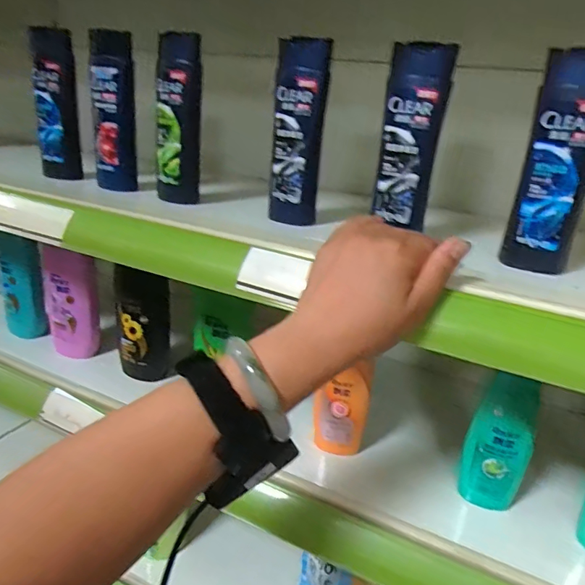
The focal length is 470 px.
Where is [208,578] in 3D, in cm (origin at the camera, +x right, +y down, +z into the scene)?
(-13.2, 44.8, 73.5)

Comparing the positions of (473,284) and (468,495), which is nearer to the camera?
(473,284)

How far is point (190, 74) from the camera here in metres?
0.509

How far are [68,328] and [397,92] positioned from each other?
0.531 meters

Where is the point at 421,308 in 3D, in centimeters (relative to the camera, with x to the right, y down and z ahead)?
(8.8, 1.1, 31.9)

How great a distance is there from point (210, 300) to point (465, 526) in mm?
399

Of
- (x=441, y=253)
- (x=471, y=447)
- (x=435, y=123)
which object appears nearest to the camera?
(x=441, y=253)

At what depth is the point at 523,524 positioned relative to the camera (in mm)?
500

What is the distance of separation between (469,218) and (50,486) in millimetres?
558

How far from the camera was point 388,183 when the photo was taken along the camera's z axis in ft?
1.424

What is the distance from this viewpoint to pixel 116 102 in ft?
1.844

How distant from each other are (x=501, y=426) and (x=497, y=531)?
0.469 feet

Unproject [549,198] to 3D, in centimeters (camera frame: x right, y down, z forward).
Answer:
(20.8, -7.6, 38.0)

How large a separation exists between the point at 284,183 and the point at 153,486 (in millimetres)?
314

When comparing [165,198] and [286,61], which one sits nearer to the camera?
[286,61]

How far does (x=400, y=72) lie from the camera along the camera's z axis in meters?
0.406

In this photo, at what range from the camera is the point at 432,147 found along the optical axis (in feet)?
1.368

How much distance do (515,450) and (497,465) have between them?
0.022m

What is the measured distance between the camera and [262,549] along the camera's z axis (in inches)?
29.96

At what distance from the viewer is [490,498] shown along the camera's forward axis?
478 millimetres

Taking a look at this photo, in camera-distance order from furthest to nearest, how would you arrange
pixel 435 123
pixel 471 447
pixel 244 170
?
1. pixel 244 170
2. pixel 471 447
3. pixel 435 123

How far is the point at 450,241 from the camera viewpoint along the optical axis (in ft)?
1.122
